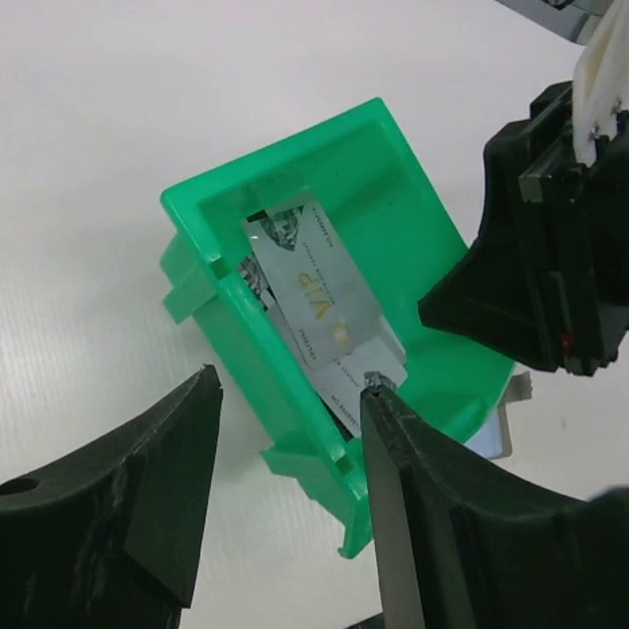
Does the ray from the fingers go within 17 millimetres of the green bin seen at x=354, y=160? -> nope
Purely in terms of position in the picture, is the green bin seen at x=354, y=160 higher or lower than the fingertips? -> higher
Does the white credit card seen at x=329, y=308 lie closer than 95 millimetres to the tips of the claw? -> nope
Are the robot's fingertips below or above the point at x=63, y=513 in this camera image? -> above
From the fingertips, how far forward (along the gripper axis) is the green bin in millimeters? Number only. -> 158
